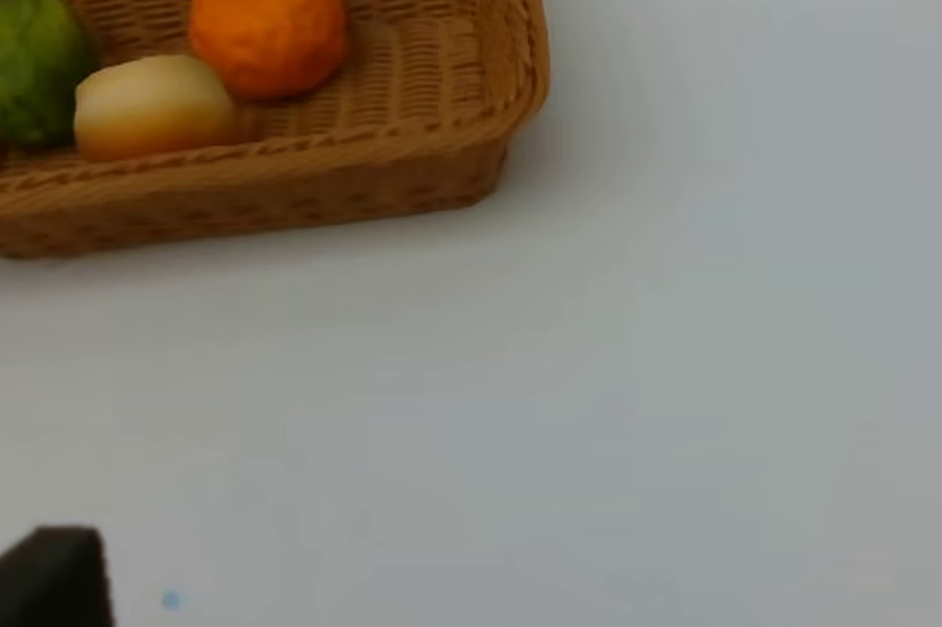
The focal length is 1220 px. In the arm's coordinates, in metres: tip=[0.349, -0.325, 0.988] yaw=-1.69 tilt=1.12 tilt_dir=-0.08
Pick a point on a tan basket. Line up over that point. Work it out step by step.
Tan basket: at (407, 134)
Going straight down, the gripper lands: below the picture
Error right in the picture ≈ -0.061 m
Error up in the picture ≈ 0.305 m
Picture right, in the arm's axes = (cos(yaw), sin(yaw)) = (cos(-1.69), sin(-1.69)) = (-0.119, -0.993)
Picture up, in the arm's axes = (-sin(yaw), cos(yaw)) = (0.993, -0.119)
Move = error right × picture right + error up × picture up = -0.061 × (-0.119, -0.993) + 0.305 × (0.993, -0.119) = (0.310, 0.024) m
New position = tip + move = (0.349, -0.325) + (0.310, 0.024) = (0.659, -0.301) m
Distance to move = √(0.310² + 0.024²) = 0.311 m
Lined up before moving (within 0.02 m)? 0.311 ≥ 0.02, so no
